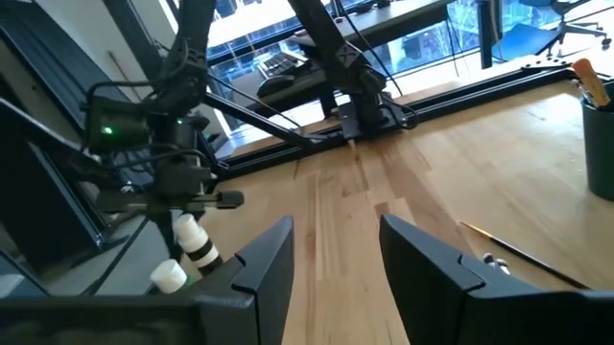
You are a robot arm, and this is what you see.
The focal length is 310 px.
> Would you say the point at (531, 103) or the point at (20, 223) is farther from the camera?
The point at (20, 223)
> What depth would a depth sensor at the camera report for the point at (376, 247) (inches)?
Around 14.8in
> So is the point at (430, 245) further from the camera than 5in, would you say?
Nope
